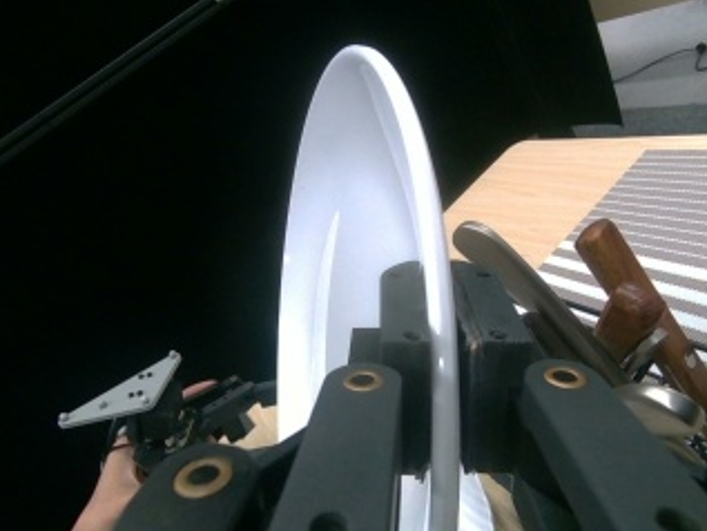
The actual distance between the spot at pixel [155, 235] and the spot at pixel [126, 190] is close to 0.12 m.
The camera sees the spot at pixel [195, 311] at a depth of 1.28 m.
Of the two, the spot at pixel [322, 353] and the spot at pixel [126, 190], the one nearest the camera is the spot at pixel [322, 353].
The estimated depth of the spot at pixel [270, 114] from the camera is 1.28 m.
